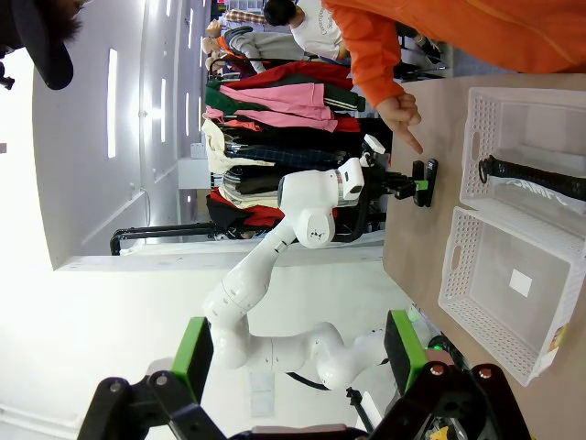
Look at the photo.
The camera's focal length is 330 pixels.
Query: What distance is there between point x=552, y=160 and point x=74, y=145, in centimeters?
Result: 277.3cm
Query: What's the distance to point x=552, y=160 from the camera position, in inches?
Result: 15.9in
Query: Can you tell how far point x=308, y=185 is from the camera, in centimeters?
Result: 70.2cm
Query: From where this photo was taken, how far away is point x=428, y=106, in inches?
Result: 29.7in
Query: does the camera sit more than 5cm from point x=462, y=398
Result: yep
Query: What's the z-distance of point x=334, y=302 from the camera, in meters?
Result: 2.235m
